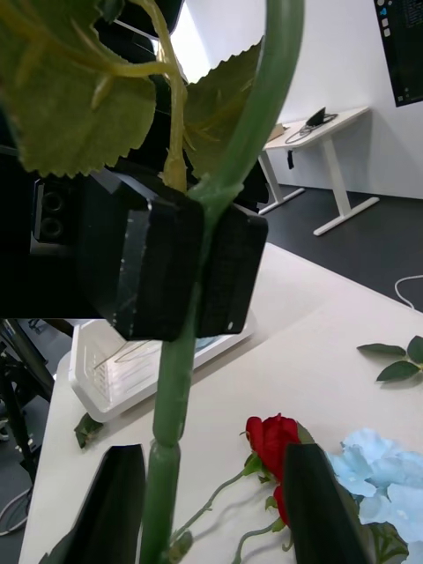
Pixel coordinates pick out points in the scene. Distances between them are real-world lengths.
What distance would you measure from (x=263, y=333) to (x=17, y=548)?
1542mm

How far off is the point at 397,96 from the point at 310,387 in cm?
163.4

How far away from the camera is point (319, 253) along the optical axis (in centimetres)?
231.6

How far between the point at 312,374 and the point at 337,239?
2.007m

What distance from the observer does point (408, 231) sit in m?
2.077

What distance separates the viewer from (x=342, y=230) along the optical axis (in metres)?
2.434

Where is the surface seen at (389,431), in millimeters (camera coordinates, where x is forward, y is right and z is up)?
(423, 224, -183)

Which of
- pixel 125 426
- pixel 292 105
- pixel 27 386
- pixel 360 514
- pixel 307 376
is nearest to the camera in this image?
pixel 360 514

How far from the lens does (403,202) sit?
2386mm

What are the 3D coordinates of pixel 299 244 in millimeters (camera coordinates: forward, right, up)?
(2536, 673, 284)

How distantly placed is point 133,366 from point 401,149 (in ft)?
7.338

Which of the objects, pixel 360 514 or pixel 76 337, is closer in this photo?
pixel 360 514

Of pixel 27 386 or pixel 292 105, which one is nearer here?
pixel 27 386

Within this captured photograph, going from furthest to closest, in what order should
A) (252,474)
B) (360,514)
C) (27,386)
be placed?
(27,386) > (252,474) > (360,514)

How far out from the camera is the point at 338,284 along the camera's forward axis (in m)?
0.727

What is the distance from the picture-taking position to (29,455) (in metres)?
1.343

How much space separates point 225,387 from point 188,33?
155.07 inches

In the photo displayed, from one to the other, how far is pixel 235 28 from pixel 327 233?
1917 mm

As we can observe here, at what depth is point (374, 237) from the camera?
2193 mm

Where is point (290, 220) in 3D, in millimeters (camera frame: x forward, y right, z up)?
(2970, 713, 537)

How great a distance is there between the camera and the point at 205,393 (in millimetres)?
623

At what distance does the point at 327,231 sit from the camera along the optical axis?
251.8 centimetres

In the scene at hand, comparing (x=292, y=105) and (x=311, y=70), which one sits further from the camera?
(x=292, y=105)
